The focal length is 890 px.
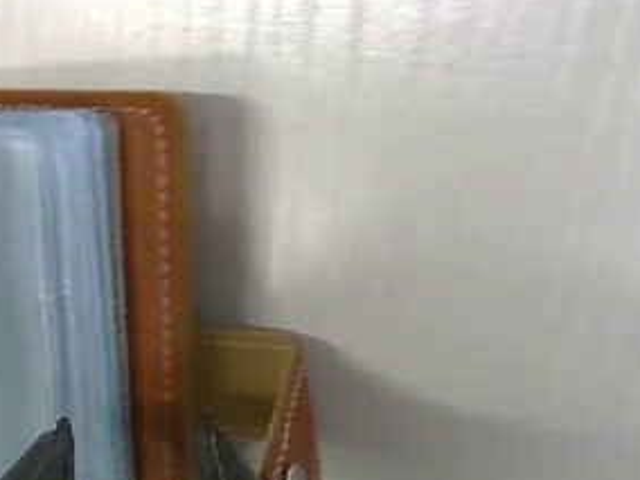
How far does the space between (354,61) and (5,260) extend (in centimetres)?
7.0

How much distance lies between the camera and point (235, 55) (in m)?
0.16

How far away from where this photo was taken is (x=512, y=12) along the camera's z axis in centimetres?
14.1

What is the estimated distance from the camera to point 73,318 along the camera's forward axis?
0.498 ft

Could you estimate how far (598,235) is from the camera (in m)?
0.14

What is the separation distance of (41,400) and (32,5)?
75 mm

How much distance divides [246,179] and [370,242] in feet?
0.08

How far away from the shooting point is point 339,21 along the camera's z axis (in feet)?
0.49

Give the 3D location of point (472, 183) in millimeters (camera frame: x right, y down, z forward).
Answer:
(23, -8, 147)

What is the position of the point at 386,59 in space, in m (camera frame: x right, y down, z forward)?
(0.010, -0.028, 0.148)

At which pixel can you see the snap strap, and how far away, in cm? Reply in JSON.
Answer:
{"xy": [264, 390], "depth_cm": 15.8}

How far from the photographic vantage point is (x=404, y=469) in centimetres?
16.0

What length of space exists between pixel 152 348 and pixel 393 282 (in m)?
0.04

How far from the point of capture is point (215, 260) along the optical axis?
6.48 inches

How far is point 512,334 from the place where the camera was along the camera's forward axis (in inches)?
5.89
